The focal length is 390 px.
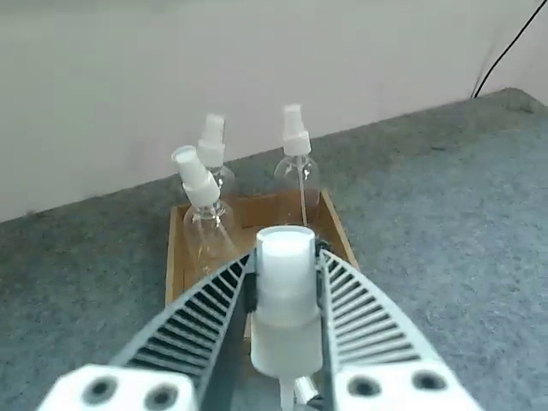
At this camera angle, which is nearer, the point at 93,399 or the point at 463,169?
the point at 93,399

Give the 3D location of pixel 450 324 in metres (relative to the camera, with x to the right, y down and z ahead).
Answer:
(0.145, 0.098, 0.320)

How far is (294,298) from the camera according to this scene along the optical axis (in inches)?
4.85

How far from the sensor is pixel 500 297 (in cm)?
33.9

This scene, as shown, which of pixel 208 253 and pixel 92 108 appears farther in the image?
pixel 92 108

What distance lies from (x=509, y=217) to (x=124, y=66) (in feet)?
1.404

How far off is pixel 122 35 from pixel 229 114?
14.2 cm

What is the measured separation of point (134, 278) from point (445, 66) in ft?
1.678

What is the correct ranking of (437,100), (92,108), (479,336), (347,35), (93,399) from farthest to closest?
(437,100)
(347,35)
(92,108)
(479,336)
(93,399)

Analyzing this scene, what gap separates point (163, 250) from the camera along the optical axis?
0.386 metres

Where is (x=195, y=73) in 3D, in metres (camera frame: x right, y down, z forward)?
(-0.084, -0.142, 0.417)

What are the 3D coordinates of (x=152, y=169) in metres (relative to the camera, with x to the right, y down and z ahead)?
(-0.145, -0.044, 0.462)

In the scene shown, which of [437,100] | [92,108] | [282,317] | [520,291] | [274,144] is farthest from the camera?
[437,100]

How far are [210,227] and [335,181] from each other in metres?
0.220

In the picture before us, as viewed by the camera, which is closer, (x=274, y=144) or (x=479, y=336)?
(x=479, y=336)

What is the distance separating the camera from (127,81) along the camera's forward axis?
15.45 inches

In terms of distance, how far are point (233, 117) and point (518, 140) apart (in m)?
0.390

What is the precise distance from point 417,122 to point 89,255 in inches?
18.57

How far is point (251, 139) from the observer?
0.496m

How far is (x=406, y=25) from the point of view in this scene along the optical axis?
496mm

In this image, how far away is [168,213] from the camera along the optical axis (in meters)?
0.426

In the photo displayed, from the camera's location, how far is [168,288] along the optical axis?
0.299m

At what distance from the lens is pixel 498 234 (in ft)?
1.301
